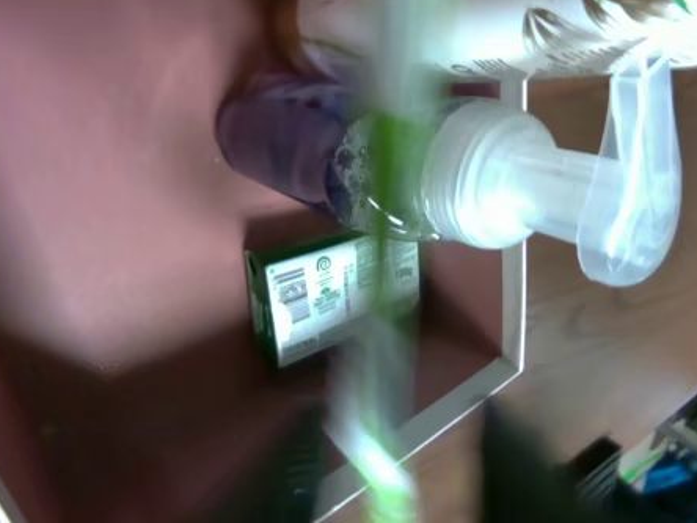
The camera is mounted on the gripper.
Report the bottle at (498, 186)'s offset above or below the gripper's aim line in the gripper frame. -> 2.5 cm up
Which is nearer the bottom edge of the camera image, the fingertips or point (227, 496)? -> point (227, 496)
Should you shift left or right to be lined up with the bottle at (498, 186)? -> right
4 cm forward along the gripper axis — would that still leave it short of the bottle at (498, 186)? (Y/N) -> Y
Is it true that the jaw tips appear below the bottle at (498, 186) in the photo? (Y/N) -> Y
